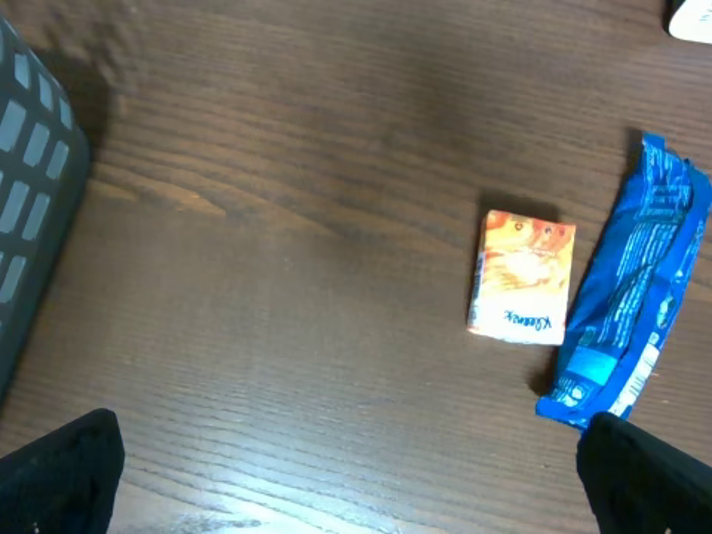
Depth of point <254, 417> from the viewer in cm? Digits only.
30.4
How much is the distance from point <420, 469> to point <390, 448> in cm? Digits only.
2.2
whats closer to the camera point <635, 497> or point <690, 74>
point <635, 497>
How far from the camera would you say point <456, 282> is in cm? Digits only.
31.8
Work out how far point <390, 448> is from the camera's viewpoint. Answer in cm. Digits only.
30.2
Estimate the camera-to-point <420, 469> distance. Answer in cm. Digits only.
30.0
